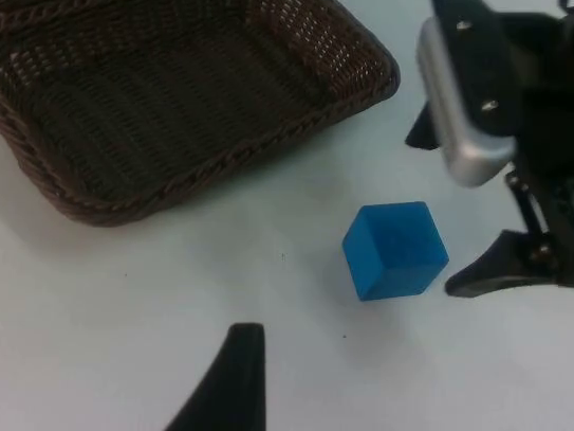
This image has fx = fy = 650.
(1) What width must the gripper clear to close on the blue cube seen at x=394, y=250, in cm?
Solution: 6.9
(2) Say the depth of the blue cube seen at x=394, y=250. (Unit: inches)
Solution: 16.9
